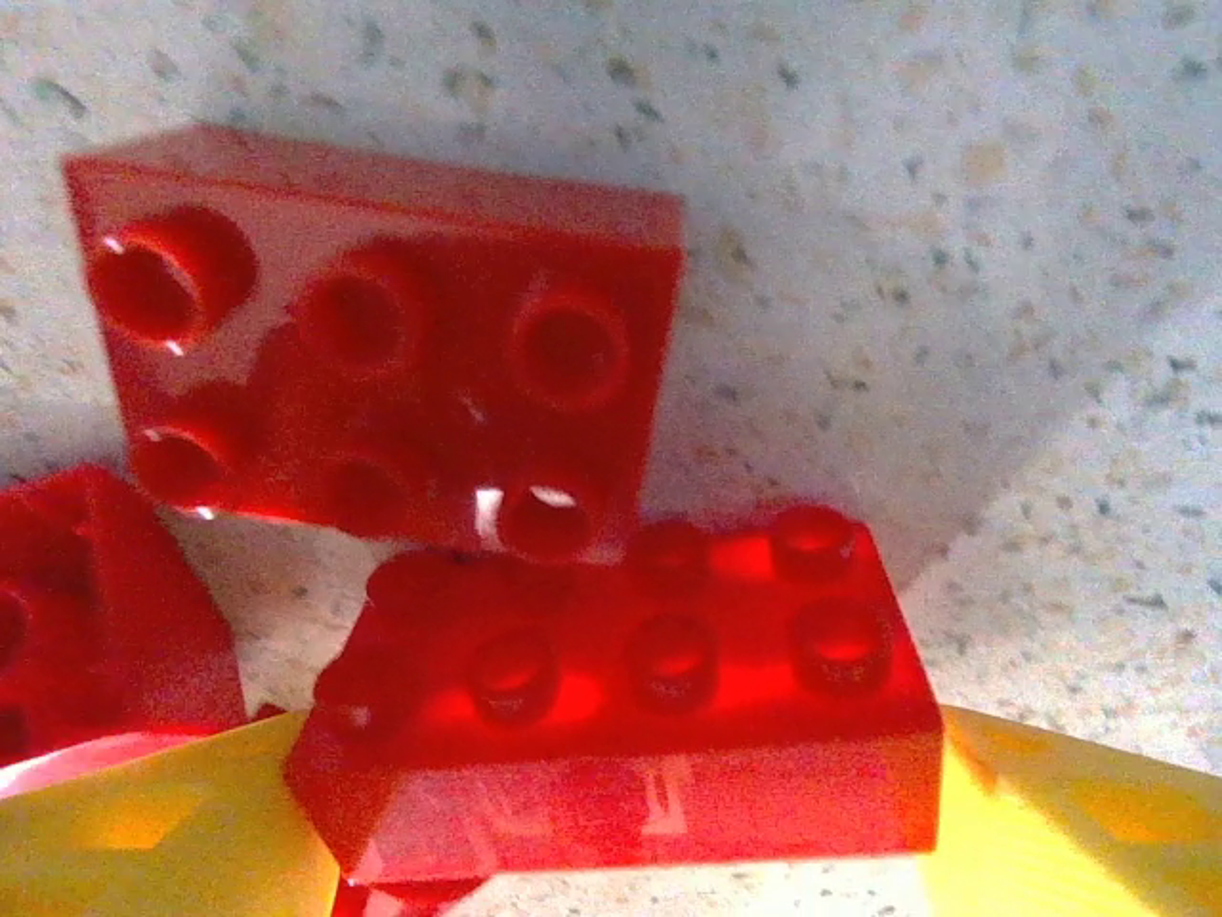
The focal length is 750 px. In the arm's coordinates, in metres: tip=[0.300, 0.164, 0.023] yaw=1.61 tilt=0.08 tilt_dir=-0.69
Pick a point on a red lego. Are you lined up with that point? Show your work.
Red lego: pixel (632, 698)
Where the gripper would land: (624, 744)
Error right in the picture ~ 0.001 m
Error up in the picture ~ 0.021 m
Picture right, in the arm's axes = (cos(yaw), sin(yaw)) = (cos(1.61), sin(1.61)) = (-0.039, 0.999)
Picture up, in the arm's axes = (-sin(yaw), cos(yaw)) = (-0.999, -0.039)
Move = error right * picture right + error up * picture up = 0.001 * (-0.039, 0.999) + 0.021 * (-0.999, -0.039) = (-0.021, 0.000) m
New position = tip + move = (0.300, 0.164) + (-0.021, 0.000) = (0.279, 0.164) m
Length of the move = sqrt((-0.021)**2 + 0.000**2) = 0.021 m
Lined up (within 0.02 m)? 0.021 >= 0.02, so no
